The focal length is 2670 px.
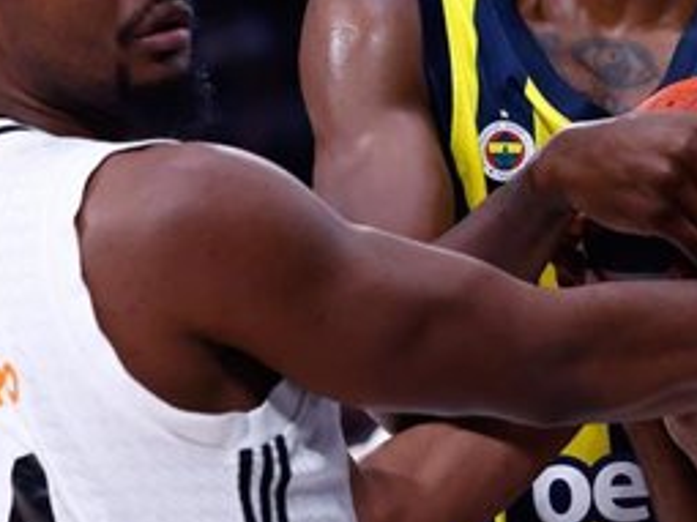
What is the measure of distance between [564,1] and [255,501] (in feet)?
4.26

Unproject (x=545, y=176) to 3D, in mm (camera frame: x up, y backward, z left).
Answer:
(105, -3319, -245)

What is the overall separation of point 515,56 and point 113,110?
90 cm

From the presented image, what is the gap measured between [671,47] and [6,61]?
1206 mm

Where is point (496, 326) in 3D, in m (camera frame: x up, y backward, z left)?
(-0.07, -3.05, -0.17)

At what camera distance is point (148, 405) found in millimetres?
3019

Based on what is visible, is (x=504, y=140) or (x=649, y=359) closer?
(x=649, y=359)

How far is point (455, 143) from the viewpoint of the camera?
3.95m

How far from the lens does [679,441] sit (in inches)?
129

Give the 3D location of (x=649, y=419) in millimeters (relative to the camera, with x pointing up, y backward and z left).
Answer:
(-191, -3201, -361)

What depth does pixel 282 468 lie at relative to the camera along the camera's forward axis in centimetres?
311

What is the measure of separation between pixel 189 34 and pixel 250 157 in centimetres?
33

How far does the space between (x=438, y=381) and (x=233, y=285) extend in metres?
0.28

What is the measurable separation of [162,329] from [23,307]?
19 cm

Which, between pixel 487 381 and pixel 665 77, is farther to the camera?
pixel 665 77

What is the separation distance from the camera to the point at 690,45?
4031 mm

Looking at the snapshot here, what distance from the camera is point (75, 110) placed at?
328 centimetres

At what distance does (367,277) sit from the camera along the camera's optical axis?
300 cm

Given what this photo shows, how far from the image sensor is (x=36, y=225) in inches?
122

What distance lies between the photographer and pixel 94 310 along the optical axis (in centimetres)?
301

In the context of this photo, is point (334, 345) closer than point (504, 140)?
Yes
